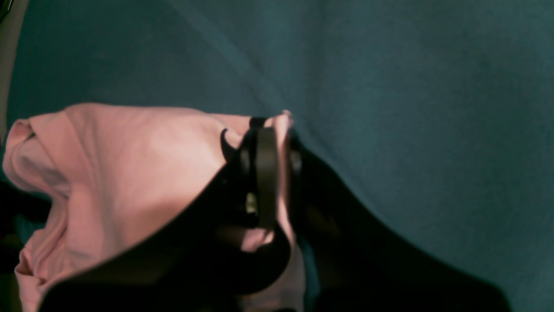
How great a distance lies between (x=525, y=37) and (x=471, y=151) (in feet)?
0.15

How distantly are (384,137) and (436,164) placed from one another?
24 mm

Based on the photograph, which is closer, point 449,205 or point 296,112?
point 449,205

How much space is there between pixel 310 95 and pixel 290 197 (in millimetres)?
62

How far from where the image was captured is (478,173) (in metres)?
0.09

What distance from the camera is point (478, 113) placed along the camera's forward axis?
0.305 ft

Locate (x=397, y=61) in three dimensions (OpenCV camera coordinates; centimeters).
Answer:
(5.6, -4.4, 11.0)

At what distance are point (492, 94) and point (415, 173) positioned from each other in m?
0.04

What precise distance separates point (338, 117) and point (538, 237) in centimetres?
8.8

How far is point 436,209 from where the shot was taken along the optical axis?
98mm

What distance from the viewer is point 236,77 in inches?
6.29

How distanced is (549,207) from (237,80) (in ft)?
0.53

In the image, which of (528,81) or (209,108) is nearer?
(528,81)

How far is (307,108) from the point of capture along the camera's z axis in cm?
13.0

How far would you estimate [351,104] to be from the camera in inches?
4.66

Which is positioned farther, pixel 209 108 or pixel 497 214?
pixel 209 108

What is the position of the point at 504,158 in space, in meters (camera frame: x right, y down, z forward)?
(0.086, 0.001, 0.089)

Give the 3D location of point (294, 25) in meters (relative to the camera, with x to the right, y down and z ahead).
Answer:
(0.010, -0.076, 0.139)

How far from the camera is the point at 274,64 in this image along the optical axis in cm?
14.4

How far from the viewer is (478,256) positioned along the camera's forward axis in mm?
90

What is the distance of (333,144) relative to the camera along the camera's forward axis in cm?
12.0
